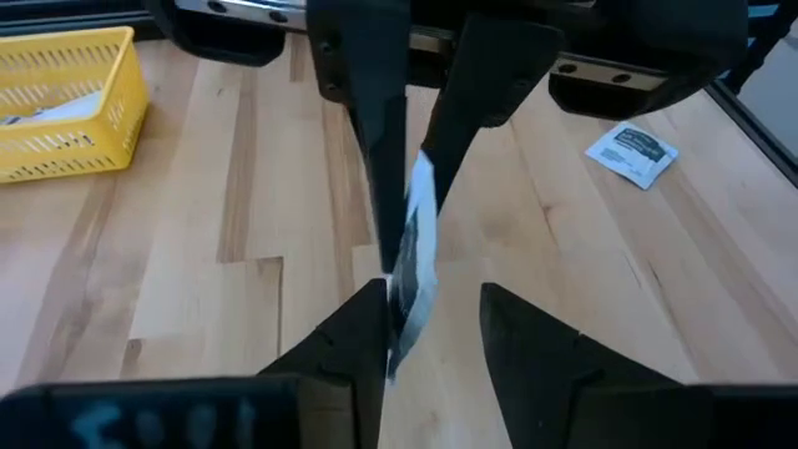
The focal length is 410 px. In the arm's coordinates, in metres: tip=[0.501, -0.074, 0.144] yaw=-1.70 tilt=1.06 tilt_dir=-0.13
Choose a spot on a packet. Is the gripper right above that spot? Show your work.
Packet: at (412, 255)
Where the gripper would land: (427, 425)
Error right in the picture ≈ -0.007 m
Error up in the picture ≈ 0.007 m
Picture right, in the arm's axes = (cos(yaw), sin(yaw)) = (cos(-1.70), sin(-1.70)) = (-0.129, -0.992)
Picture up, in the arm's axes = (-sin(yaw), cos(yaw)) = (0.992, -0.129)
Move = error right · picture right + error up · picture up = -0.007 · (-0.129, -0.992) + 0.007 · (0.992, -0.129) = (0.008, 0.006) m
Target = tip + move = (0.501, -0.074) + (0.008, 0.006) = (0.509, -0.068) m
Distance to move = √(0.008² + 0.006²) = 0.010 m
Lined up (within 0.02 m)? 0.010 < 0.02, so yes
